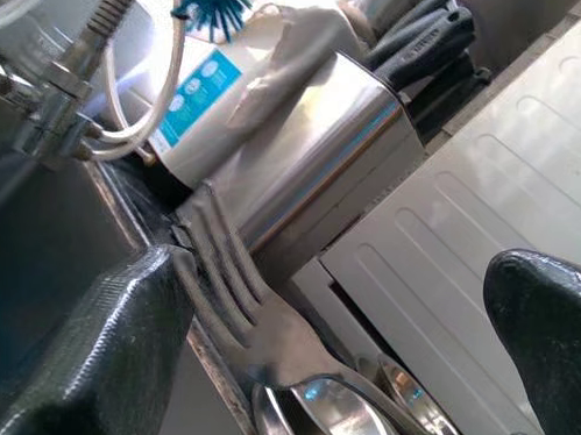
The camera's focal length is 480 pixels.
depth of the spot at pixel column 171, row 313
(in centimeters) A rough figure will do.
I'd estimate 9 cm.
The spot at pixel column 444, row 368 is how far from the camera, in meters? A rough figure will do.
0.64 m or so.
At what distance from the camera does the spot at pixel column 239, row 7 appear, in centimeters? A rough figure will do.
About 32 cm from the camera.
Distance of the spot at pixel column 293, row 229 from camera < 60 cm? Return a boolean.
true
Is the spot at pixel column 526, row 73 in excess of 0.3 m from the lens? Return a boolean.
true
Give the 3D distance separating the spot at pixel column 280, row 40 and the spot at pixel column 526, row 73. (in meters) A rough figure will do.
I get 0.46 m.
